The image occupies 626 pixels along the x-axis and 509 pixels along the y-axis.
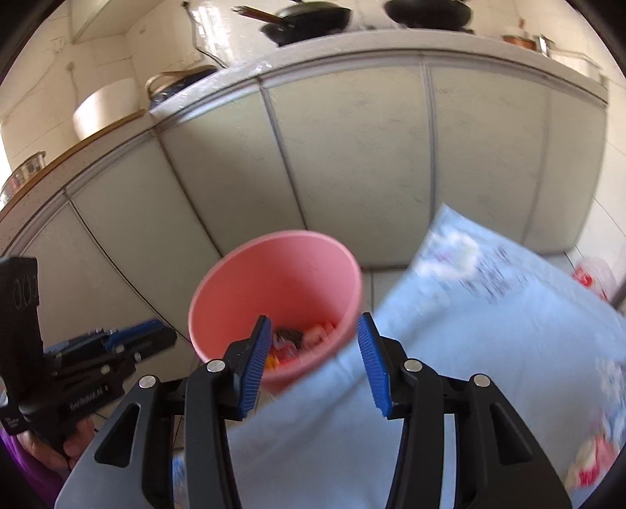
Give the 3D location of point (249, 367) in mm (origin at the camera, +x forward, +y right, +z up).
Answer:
(80, -23, -40)

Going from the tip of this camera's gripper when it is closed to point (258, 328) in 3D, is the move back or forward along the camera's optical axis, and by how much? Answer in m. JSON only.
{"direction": "back", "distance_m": 0.024}

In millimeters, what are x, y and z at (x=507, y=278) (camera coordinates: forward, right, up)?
(202, 213, -22)

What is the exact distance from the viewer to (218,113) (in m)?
0.525

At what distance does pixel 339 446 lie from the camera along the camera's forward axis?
0.149 m

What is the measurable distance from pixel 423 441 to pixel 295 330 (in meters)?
0.429

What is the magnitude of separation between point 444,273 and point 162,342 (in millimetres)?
276

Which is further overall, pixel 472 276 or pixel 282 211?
pixel 282 211

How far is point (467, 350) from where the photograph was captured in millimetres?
177

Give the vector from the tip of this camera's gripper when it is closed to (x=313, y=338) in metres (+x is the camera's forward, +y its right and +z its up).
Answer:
(0.305, -0.002, -0.113)

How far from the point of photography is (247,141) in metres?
0.581

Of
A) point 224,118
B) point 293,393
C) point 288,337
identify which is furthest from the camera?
point 224,118

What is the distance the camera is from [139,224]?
1.762ft

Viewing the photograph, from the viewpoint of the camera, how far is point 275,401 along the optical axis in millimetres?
188

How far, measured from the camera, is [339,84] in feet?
1.470

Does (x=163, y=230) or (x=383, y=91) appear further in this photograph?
(x=163, y=230)

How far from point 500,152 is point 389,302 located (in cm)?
59.0

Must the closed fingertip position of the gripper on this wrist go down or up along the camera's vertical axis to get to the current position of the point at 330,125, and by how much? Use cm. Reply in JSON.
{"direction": "up", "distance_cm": 36.1}

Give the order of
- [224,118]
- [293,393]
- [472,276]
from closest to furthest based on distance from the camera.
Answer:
1. [293,393]
2. [472,276]
3. [224,118]

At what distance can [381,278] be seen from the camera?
0.843 m

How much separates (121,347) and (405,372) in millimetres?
198

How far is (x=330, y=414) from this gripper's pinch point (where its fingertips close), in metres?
0.103

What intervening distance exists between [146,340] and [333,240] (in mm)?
245

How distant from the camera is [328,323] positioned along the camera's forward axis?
1.465 ft

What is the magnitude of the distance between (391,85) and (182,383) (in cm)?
61.1

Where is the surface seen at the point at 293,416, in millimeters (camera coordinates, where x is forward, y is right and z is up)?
(172, -17, -133)

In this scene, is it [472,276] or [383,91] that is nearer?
[472,276]
